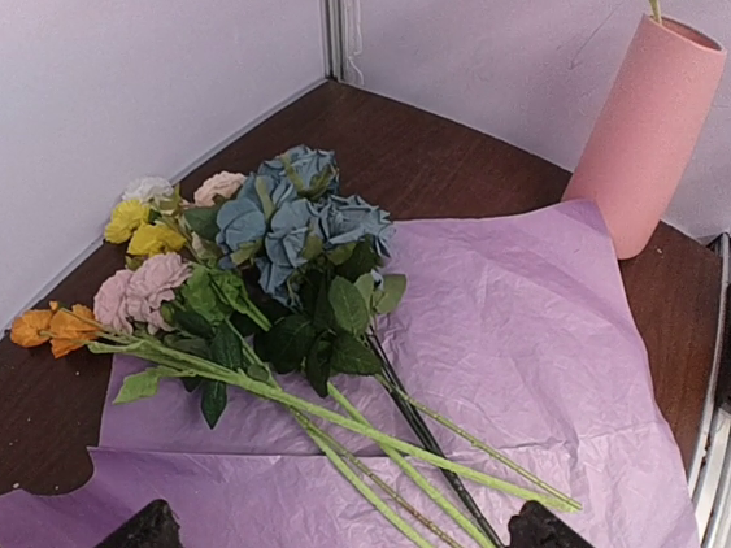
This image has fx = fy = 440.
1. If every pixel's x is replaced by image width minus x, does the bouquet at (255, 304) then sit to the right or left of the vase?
right
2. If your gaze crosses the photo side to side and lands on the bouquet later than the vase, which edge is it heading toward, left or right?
left
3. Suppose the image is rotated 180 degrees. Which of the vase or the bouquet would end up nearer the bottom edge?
the vase
